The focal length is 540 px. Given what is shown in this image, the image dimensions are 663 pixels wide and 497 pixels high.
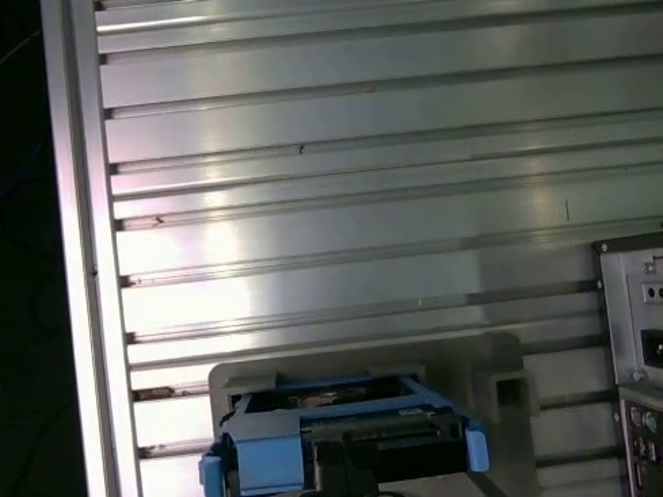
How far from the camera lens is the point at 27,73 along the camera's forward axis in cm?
119.0

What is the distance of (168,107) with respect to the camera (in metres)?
0.381

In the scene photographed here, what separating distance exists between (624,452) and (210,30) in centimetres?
41.8

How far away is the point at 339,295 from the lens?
37.9 centimetres

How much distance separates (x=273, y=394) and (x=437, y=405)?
0.119 m

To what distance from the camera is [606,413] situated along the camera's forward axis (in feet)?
1.256

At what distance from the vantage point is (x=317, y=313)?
37.7 centimetres

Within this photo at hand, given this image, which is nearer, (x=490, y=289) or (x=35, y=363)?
(x=490, y=289)

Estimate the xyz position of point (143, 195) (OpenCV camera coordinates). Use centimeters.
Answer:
(-13.3, -3.7, 37.5)

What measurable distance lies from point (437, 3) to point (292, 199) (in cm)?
17.9

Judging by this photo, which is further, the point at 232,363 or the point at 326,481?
the point at 232,363

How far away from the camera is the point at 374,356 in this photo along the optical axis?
37.4 centimetres

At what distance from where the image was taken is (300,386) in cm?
34.5

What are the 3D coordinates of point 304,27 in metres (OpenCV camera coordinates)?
(-0.020, -0.159, 0.390)

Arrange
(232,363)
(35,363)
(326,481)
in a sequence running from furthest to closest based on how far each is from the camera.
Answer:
(35,363) → (232,363) → (326,481)

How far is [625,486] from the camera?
381mm

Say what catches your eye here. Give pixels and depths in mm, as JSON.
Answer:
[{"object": "disk", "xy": [339, 420], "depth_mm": 241}]

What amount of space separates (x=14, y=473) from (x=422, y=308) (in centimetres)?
116.2
